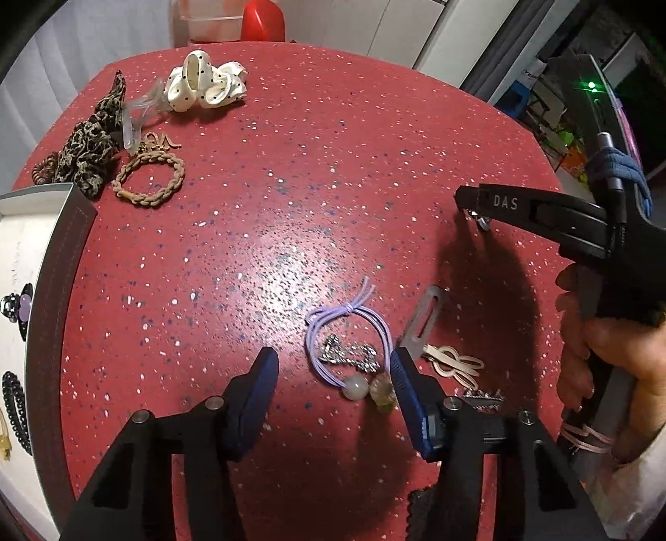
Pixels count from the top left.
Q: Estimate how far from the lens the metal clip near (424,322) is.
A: Approx. 14.8 centimetres.
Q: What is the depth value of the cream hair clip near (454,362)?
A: Approx. 14.5 centimetres.
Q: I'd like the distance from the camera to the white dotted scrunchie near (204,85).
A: Approx. 14.6 centimetres.
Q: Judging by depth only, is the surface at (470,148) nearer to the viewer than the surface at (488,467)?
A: No.
